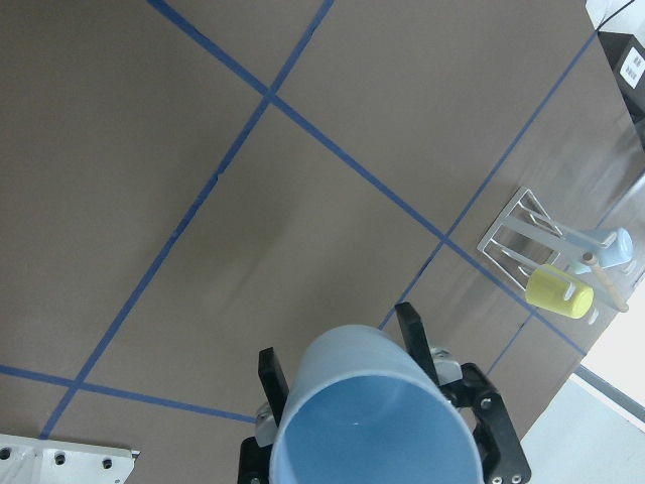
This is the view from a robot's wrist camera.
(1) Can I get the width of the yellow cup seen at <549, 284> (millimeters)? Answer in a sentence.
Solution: The yellow cup seen at <549, 284> is roughly 70 millimeters across.
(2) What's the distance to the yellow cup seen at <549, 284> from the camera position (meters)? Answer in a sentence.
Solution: From the lens, the yellow cup seen at <549, 284> is about 0.769 meters away.
